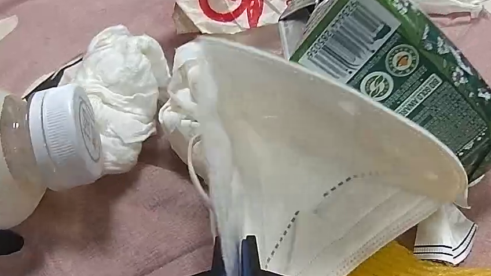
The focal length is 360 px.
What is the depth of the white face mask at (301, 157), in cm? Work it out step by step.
True span ≈ 7.2 cm
Edges: (207, 187), (414, 123)
Span in pixels = √((414 − 207)² + (187 − 123)²) = 217 px
Depth = focal length × true span / span in pixels = 360 × 7.2 / 217 = 11.9 cm
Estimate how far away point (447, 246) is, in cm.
15.0
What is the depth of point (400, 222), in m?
0.129
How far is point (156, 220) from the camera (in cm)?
16.1
